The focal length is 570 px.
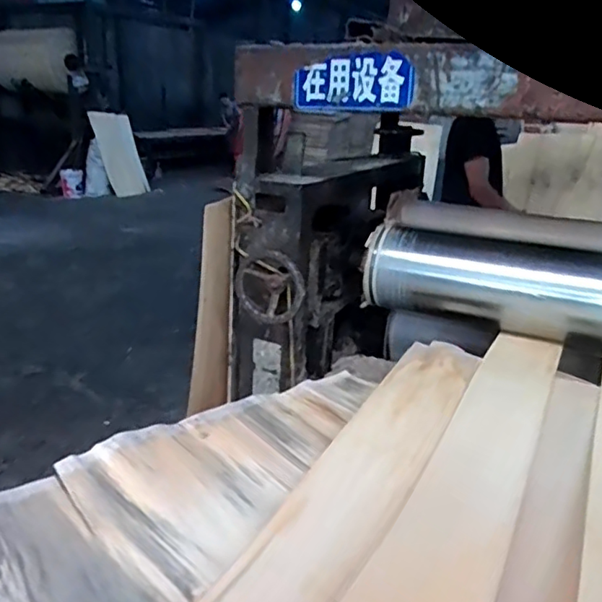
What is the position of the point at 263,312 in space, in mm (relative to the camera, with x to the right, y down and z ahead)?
(-81, 24, 1246)

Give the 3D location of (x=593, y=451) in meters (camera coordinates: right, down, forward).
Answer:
(0.445, 0.229, 0.867)

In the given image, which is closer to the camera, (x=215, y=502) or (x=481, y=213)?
(x=215, y=502)

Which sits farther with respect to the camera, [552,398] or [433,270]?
[433,270]

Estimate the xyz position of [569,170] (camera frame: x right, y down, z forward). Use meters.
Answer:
(1.176, -0.571, 2.499)

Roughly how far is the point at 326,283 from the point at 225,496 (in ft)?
2.231

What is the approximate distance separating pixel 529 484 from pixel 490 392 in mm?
227

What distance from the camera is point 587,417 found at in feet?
3.114

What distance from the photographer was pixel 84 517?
2.571ft

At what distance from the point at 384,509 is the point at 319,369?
0.642m

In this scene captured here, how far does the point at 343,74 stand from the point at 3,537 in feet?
2.989

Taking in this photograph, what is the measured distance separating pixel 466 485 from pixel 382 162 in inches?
39.51

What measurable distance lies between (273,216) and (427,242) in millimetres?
363

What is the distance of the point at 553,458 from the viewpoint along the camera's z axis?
865mm

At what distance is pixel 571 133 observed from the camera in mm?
2460

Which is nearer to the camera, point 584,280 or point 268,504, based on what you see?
point 268,504

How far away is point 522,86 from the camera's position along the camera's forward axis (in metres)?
0.925

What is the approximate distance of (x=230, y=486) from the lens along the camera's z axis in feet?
2.832

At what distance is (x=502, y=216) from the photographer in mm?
1343

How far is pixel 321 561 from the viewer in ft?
2.351

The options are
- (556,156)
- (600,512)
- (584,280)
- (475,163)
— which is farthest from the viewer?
(556,156)

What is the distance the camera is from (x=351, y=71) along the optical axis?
3.417 ft

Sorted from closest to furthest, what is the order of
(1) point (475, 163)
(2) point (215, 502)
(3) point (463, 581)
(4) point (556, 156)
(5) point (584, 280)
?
(3) point (463, 581) < (2) point (215, 502) < (5) point (584, 280) < (1) point (475, 163) < (4) point (556, 156)
